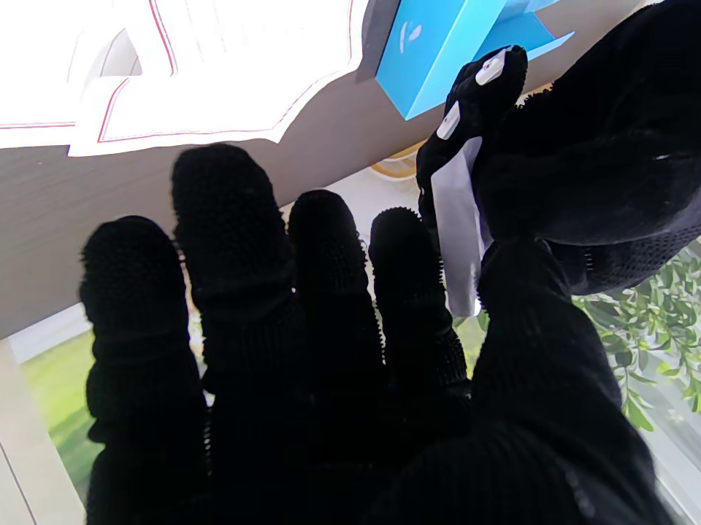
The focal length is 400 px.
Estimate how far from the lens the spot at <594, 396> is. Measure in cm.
6.9 centimetres
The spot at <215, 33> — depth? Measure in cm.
20.1 centimetres
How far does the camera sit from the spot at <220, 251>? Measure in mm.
74 millimetres
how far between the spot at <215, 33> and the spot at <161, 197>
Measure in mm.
210 millimetres
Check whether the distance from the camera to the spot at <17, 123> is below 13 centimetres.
nope
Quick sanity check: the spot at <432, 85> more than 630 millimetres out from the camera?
nope
